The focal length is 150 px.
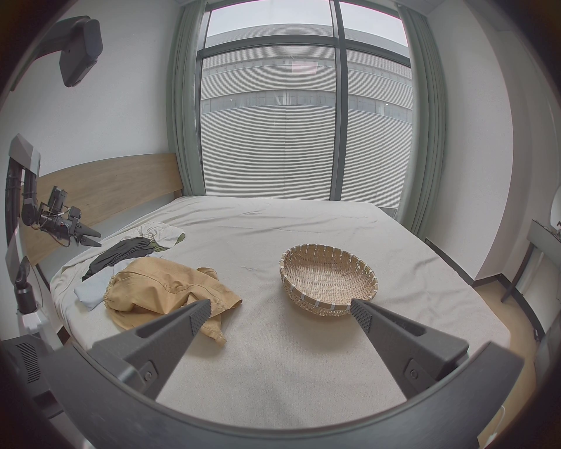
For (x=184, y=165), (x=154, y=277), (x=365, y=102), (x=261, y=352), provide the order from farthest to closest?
1. (x=184, y=165)
2. (x=365, y=102)
3. (x=154, y=277)
4. (x=261, y=352)

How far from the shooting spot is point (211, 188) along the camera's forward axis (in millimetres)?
1546

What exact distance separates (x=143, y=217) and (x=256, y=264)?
1034 mm

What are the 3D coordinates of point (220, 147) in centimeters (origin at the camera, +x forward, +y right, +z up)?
(138.3, -61.4, 79.4)

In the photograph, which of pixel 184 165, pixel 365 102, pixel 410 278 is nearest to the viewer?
pixel 410 278

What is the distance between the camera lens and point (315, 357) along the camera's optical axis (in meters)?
0.245

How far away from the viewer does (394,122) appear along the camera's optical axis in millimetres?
1016

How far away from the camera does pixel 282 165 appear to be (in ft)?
4.640

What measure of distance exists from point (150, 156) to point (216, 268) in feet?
4.172

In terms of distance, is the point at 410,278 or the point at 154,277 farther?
the point at 410,278

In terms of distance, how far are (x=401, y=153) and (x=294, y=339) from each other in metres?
1.676

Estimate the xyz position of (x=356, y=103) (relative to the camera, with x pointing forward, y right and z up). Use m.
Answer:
(1.025, 0.674, 1.072)

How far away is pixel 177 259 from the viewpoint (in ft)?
1.760

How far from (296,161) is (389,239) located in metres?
1.074

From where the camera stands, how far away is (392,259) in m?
0.529

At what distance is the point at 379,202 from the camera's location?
133.9 cm

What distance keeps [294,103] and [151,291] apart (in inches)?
64.68

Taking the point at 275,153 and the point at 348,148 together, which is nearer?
the point at 348,148

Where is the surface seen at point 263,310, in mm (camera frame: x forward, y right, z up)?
(357, -43, -217)

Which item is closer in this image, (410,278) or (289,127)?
(410,278)

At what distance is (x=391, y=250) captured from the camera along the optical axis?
1.951 feet

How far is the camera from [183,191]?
146.7cm

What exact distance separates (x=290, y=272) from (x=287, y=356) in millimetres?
242
